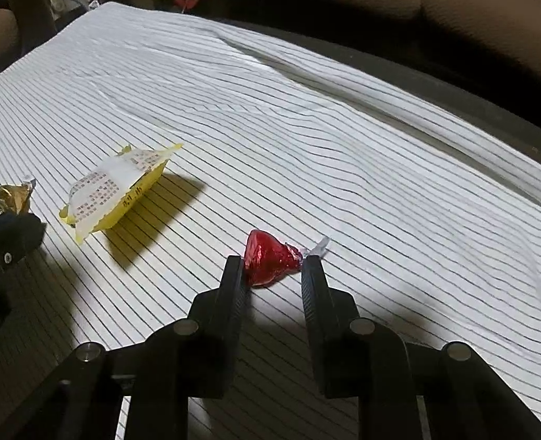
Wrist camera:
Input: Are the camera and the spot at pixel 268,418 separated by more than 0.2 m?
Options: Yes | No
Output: No
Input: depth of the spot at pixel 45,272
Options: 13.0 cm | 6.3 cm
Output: 13.0 cm
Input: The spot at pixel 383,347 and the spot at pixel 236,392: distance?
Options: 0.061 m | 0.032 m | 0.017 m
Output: 0.061 m
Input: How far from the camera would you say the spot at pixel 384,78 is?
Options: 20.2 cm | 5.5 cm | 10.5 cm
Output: 20.2 cm
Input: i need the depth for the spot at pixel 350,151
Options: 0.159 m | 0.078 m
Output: 0.159 m
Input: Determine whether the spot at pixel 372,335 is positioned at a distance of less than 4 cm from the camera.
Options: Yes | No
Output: No
